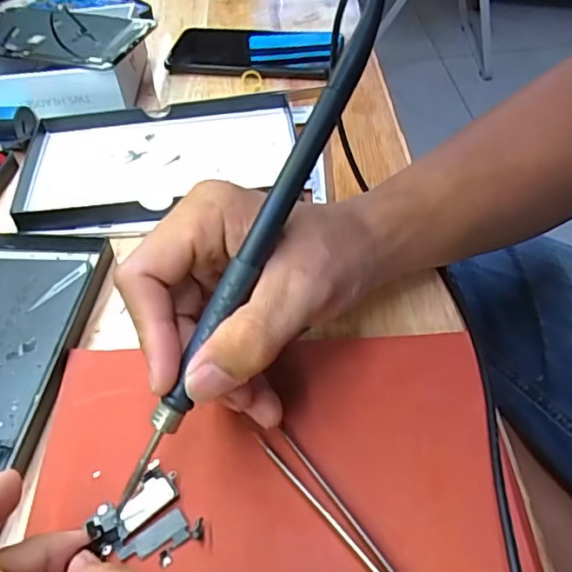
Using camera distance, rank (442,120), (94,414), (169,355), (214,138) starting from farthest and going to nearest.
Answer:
1. (442,120)
2. (214,138)
3. (94,414)
4. (169,355)

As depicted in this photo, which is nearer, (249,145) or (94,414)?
(94,414)

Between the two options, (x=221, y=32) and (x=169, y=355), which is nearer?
(x=169, y=355)

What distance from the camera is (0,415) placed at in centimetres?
27.7

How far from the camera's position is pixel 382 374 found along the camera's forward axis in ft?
0.907

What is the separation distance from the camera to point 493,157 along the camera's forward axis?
0.309 meters

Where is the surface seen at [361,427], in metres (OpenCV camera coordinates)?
(0.032, 0.060, 0.264)

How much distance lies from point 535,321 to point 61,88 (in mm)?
393

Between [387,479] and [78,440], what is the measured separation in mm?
134

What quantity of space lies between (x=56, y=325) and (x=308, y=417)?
14.1 centimetres

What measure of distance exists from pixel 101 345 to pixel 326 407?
0.396 ft

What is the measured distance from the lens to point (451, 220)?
0.291m

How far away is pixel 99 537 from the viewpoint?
230 mm

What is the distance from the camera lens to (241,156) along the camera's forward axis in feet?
1.445

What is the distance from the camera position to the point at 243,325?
0.700ft

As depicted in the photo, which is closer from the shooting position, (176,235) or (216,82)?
(176,235)

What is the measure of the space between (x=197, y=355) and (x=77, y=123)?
0.259 m

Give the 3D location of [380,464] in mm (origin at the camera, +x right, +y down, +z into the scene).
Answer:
(39, 73, 255)

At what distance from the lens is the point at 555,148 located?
12.36 inches

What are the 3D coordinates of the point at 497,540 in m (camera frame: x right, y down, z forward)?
(0.078, 0.094, 0.234)

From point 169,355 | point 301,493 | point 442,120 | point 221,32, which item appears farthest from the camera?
point 442,120

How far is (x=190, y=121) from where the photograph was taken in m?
0.414

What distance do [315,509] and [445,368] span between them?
0.087 metres
